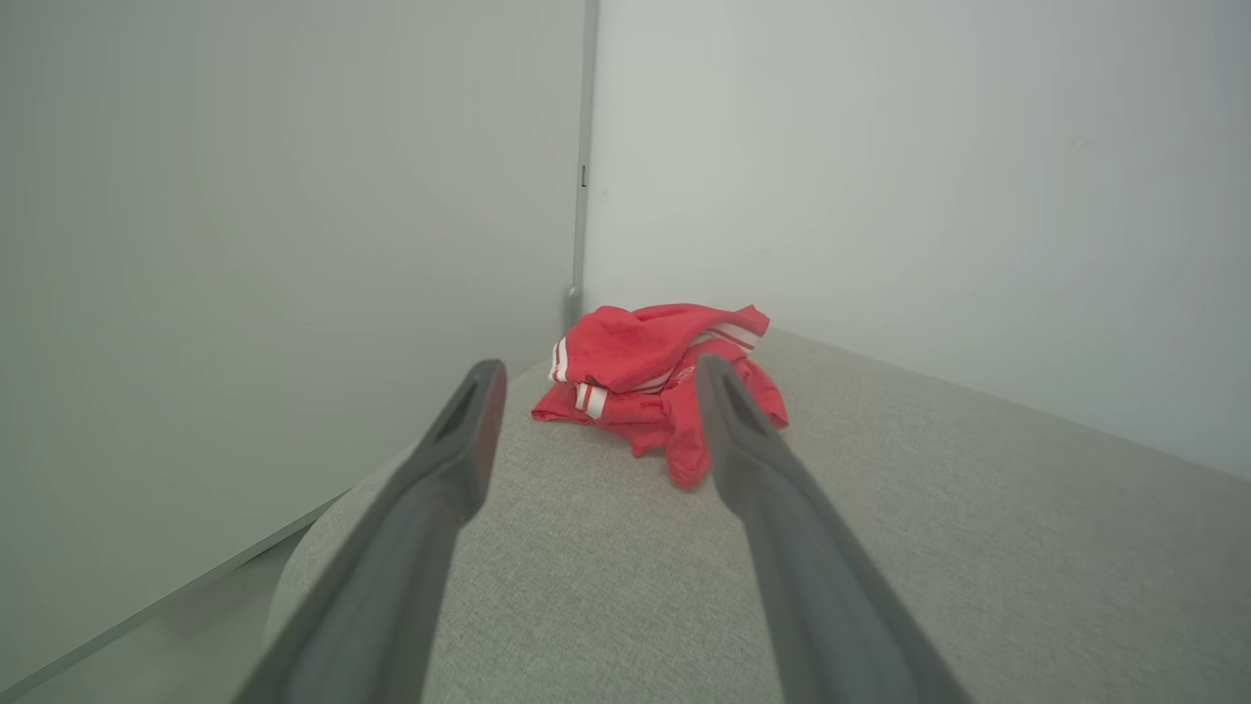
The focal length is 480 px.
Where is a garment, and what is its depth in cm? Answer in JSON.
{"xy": [627, 353], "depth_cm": 33.8}
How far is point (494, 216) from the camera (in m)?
0.703
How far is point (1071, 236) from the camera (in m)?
0.535
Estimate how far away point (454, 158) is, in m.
0.618
